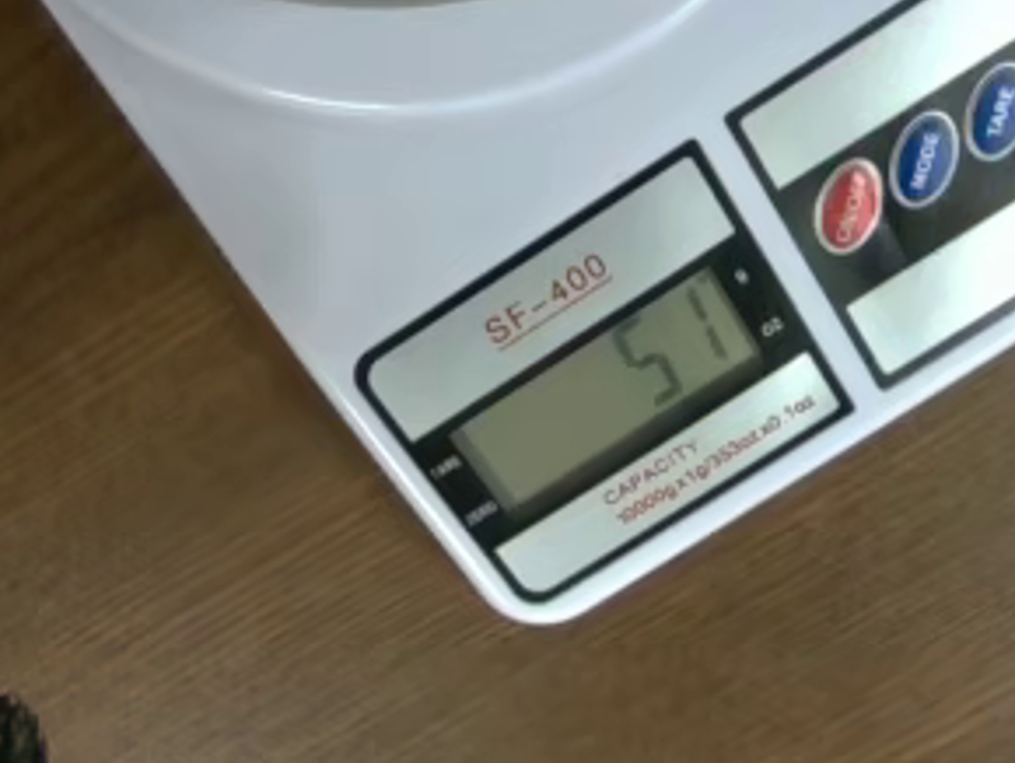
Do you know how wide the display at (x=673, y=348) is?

That'd be about 17 millimeters.

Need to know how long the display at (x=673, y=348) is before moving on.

Around 52 millimeters long.

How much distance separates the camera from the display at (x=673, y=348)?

It's 194 millimeters away.

